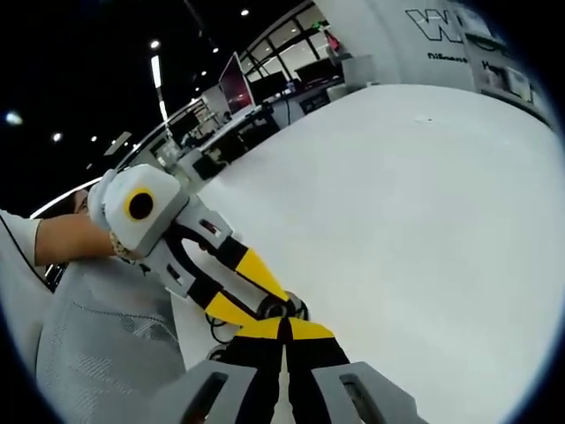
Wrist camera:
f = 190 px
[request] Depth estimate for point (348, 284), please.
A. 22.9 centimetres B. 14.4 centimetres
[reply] B
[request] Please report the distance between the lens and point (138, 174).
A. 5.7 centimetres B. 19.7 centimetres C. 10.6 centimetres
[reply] C
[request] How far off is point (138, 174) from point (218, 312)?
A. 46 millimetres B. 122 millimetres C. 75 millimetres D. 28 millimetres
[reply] B
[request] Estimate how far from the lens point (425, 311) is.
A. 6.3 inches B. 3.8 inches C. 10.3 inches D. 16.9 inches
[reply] B
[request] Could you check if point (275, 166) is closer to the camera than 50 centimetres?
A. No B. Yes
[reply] B
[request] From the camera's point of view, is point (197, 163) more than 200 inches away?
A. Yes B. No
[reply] B
